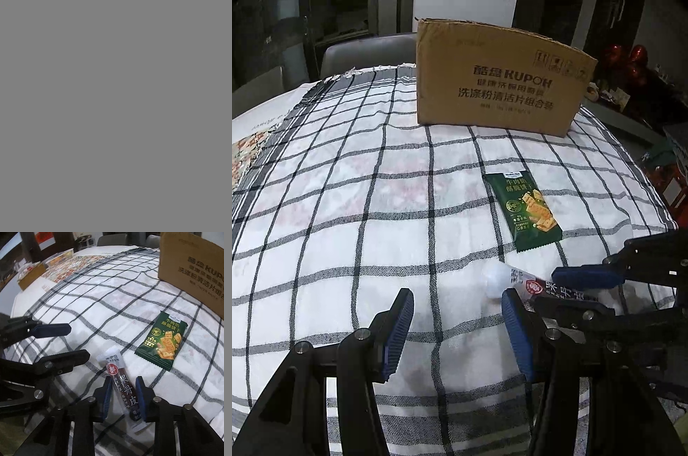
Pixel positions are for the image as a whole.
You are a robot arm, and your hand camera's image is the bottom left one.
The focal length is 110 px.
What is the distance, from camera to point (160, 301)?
0.180m

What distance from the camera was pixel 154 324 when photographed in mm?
151

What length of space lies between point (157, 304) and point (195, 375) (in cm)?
13.8

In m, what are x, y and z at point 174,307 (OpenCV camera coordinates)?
(0.115, -0.071, 0.167)

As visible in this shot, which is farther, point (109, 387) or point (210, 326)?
point (210, 326)

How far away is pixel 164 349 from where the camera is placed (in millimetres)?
126

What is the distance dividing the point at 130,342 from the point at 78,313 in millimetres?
126

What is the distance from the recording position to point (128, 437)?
91 millimetres

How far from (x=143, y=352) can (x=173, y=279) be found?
0.653ft

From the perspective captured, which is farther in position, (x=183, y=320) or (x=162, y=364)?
(x=183, y=320)

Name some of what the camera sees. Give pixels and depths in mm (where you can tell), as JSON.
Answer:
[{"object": "long fruit-leather snack stick", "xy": [122, 380], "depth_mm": 115}, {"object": "green cracker packet", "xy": [165, 338], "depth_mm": 131}, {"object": "food tray", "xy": [60, 259]}, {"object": "small cardboard box", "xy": [30, 276]}]

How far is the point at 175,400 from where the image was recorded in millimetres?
101

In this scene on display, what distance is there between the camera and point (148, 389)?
0.088m

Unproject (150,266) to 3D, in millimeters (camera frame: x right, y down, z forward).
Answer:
(119, -261, 267)

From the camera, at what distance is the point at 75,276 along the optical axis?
317 millimetres

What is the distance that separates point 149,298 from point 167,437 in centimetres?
21.4

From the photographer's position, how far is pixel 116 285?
227 mm

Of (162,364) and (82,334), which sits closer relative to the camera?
(162,364)
